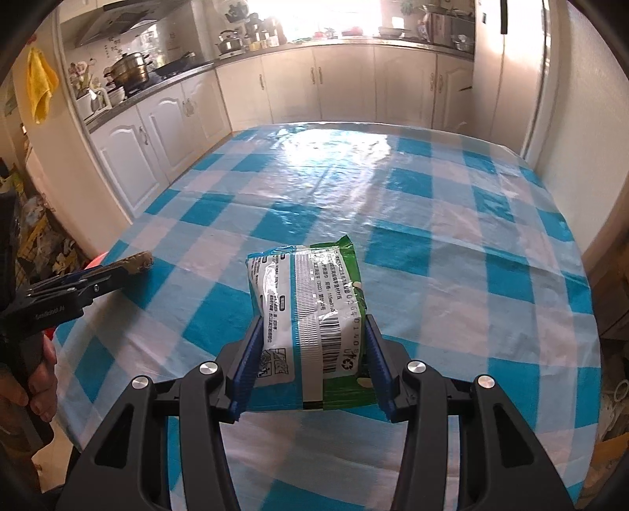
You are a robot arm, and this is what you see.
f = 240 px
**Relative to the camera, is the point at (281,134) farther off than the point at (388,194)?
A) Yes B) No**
A)

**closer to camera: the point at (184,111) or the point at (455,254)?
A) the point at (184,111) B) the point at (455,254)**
B)

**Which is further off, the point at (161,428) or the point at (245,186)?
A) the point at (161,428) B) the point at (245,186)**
B)

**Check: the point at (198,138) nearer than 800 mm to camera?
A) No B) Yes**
A)

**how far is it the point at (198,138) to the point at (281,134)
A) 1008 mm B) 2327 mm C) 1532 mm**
C)

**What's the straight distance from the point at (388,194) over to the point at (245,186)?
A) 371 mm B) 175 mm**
B)

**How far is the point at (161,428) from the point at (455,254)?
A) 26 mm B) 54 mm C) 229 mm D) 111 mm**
C)

